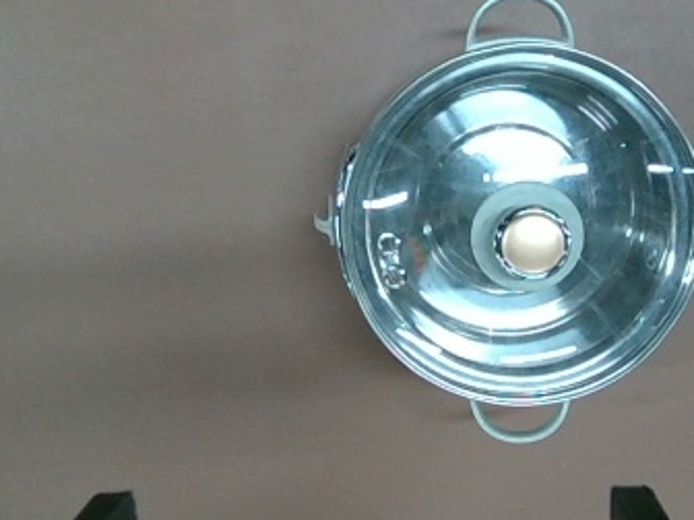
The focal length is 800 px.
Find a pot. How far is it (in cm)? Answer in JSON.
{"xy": [529, 228], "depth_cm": 48.4}
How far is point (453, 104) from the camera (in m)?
0.594
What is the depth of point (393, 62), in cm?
63.7
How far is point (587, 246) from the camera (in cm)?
59.9
